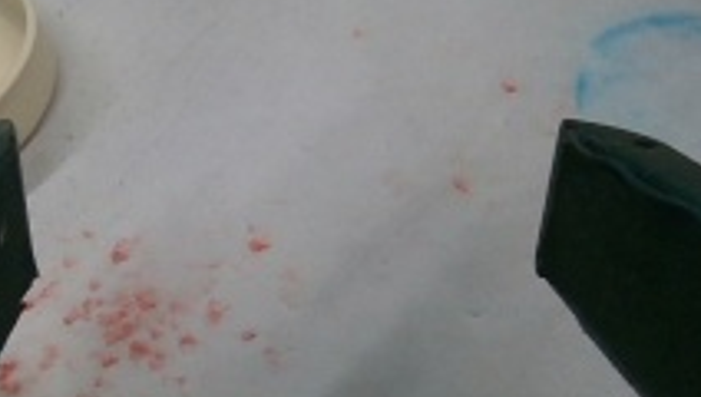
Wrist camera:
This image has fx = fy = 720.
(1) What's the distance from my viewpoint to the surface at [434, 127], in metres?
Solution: 0.170 metres.
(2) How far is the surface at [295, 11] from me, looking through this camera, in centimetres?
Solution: 19.6 centimetres.
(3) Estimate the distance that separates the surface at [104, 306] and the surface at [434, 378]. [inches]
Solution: 2.9 inches.
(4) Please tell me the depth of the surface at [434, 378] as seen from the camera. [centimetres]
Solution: 13.9 centimetres.
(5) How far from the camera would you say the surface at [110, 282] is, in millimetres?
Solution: 157 millimetres.
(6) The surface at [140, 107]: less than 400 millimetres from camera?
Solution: Yes.
